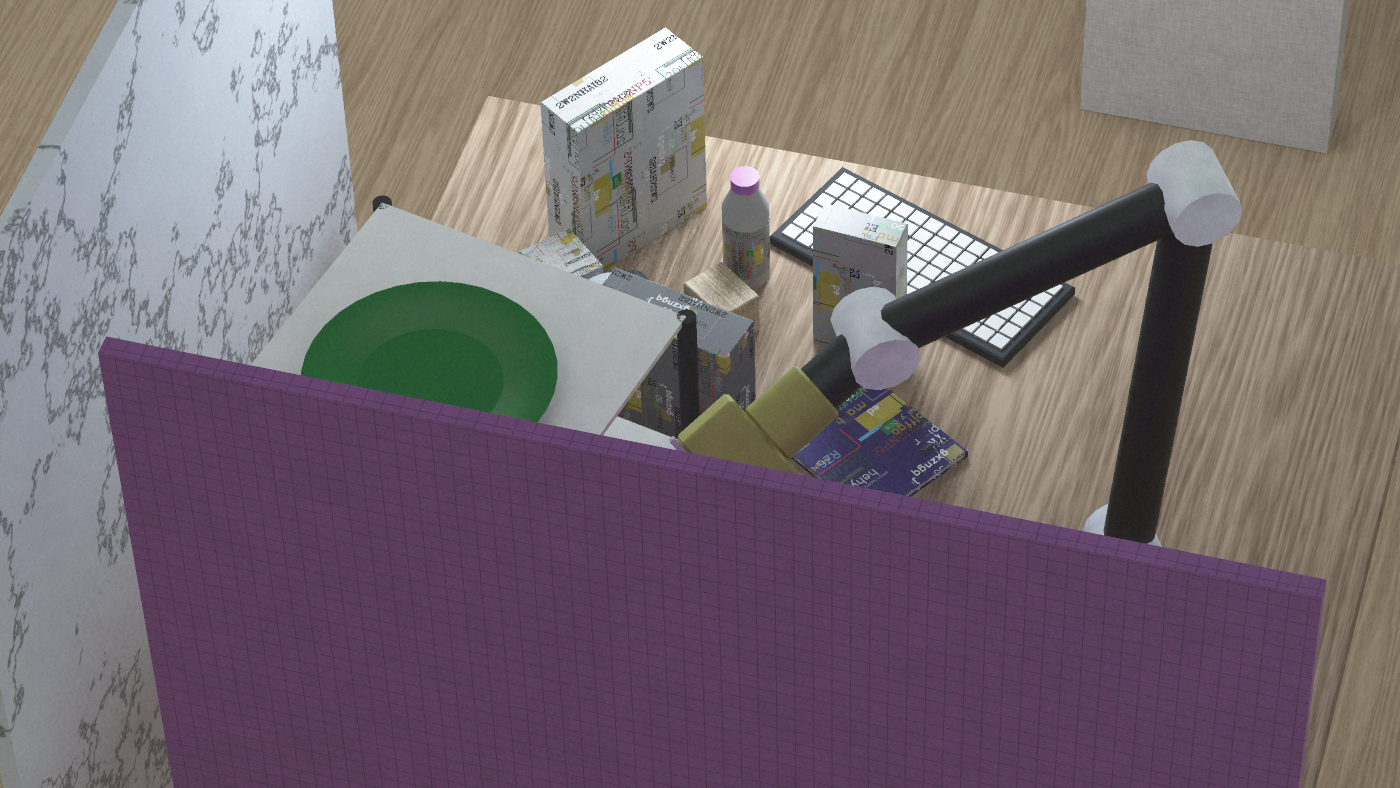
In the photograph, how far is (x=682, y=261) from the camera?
15.751 ft

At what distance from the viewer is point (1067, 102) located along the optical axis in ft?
19.973

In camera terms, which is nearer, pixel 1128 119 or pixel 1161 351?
pixel 1161 351

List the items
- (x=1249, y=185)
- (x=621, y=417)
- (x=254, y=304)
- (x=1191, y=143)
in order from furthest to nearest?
(x=1249, y=185) > (x=254, y=304) > (x=621, y=417) > (x=1191, y=143)

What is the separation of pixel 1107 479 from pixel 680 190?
22.42 inches

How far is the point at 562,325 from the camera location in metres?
4.240

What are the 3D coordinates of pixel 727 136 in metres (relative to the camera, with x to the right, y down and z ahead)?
(0.037, -0.342, 6.058)

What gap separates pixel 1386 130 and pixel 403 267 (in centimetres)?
212.3

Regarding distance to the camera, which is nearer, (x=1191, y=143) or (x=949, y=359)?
(x=1191, y=143)

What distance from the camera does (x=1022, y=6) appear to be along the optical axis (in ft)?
20.395

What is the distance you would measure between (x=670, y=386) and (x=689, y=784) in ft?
1.659

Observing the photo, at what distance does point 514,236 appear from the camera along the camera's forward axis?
15.851 feet

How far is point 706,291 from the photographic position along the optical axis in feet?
15.420

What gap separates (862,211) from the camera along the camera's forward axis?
4823mm

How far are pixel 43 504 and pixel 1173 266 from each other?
111.1 cm

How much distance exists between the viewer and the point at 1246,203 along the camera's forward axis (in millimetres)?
5953

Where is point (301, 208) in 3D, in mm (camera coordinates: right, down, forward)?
(-436, -203, 4991)
